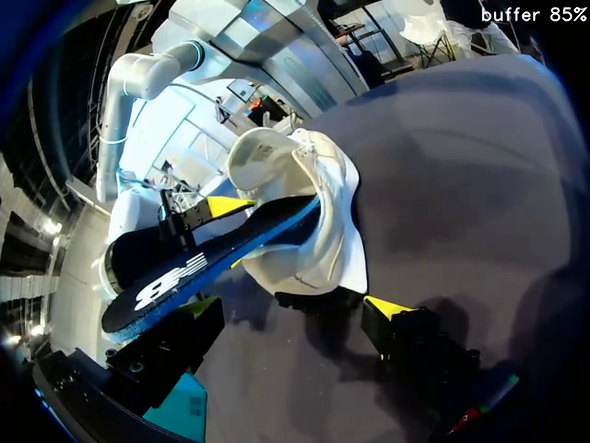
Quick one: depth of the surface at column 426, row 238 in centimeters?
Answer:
16.5
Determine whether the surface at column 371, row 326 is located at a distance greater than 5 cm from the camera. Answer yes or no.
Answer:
Yes.
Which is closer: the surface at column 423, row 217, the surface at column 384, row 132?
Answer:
surface at column 423, row 217
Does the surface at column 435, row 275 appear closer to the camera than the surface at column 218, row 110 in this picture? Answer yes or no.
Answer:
Yes.
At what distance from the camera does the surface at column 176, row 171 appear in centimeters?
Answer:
320.7
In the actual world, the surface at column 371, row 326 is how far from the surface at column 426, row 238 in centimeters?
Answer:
13.5
